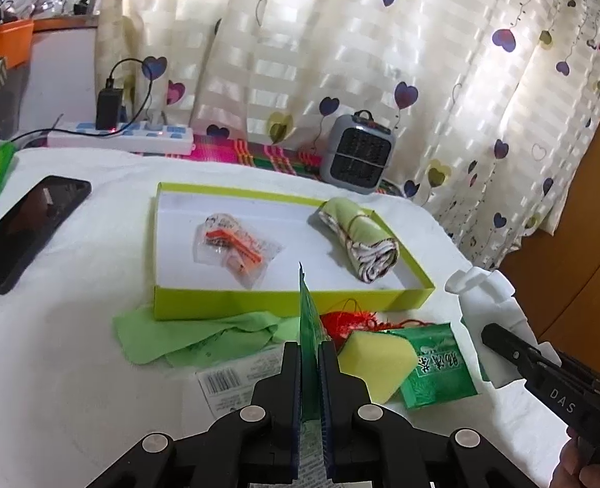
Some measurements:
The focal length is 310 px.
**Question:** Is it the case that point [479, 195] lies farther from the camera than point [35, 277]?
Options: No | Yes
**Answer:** Yes

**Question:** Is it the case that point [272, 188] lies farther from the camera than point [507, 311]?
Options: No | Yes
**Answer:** Yes

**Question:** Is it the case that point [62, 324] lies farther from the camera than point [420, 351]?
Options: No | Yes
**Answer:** No

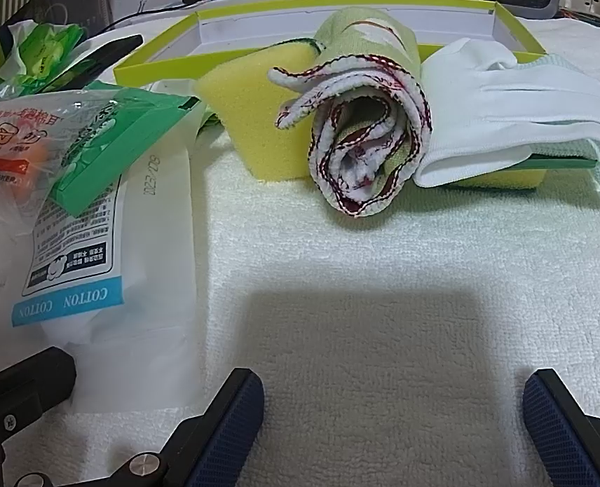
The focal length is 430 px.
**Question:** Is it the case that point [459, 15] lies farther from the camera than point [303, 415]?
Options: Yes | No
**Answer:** Yes

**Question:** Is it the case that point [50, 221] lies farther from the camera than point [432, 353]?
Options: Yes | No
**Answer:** Yes

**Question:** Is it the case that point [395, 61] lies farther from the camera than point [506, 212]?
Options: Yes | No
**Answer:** No

